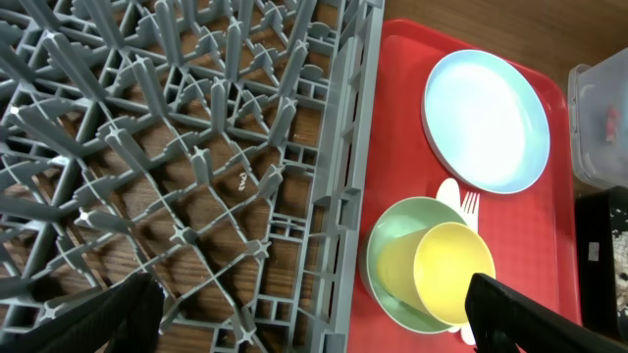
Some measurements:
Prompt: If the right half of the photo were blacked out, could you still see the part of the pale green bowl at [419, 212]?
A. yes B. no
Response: B

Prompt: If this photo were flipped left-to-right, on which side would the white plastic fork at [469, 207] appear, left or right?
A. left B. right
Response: A

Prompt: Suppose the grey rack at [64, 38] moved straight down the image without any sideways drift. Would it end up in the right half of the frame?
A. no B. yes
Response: A

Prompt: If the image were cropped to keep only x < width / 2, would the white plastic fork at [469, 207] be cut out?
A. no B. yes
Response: B

